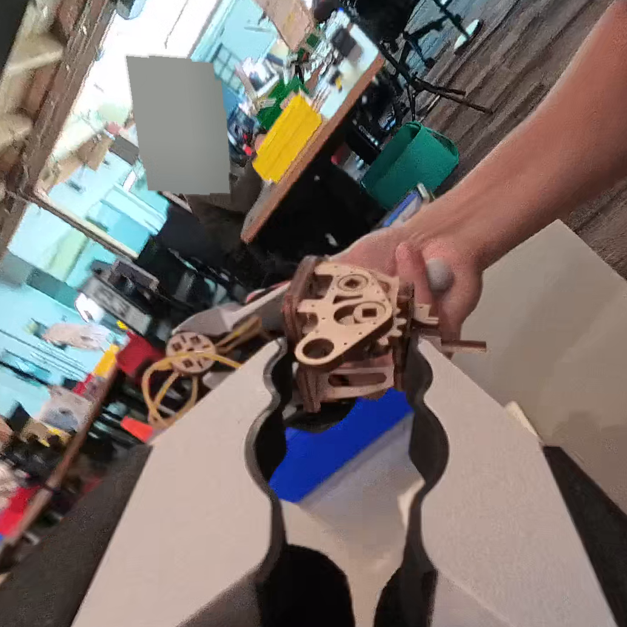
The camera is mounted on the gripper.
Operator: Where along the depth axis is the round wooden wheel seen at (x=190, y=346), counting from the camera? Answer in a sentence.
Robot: From the viewpoint of this photo, the round wooden wheel seen at (x=190, y=346) is 23 cm away.
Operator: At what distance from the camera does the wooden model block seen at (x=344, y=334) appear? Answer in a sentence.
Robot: The wooden model block seen at (x=344, y=334) sits 13 cm from the camera.
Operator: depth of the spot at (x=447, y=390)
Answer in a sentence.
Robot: The camera sees the spot at (x=447, y=390) at a depth of 11 cm.
